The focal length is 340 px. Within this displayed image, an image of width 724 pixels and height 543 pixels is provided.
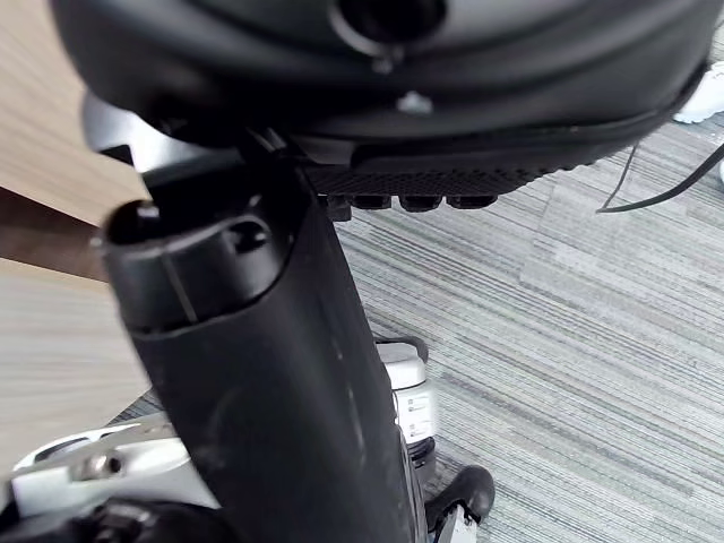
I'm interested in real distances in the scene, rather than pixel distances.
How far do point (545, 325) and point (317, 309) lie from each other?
0.62m

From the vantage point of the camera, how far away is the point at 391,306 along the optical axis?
2.007 ft

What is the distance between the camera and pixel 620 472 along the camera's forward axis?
544mm

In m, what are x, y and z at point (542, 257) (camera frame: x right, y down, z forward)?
(0.313, -0.036, 0.616)

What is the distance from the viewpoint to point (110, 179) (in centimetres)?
42.4

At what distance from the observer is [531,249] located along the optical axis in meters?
0.62

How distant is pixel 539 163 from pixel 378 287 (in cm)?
56.0

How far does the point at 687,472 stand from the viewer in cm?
53.8

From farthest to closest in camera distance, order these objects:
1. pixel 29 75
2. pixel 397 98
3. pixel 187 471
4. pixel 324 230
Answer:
1. pixel 29 75
2. pixel 187 471
3. pixel 324 230
4. pixel 397 98

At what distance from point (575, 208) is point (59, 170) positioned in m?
0.77

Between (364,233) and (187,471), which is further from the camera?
(364,233)

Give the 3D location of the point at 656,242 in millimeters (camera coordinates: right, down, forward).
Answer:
(519, -62, 612)

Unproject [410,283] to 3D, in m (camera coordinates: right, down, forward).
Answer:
(0.074, 0.012, 0.618)

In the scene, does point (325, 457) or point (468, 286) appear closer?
point (325, 457)

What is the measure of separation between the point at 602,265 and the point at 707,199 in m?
0.25

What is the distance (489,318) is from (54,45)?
64.9cm

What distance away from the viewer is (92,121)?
2.08 inches

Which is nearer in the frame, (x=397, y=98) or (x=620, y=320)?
(x=397, y=98)

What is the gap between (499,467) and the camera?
55.5 cm

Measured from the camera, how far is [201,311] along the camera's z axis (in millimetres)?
51

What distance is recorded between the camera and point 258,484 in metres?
0.06

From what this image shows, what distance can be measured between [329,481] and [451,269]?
57.6cm

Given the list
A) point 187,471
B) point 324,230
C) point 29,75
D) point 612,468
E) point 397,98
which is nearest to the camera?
point 397,98
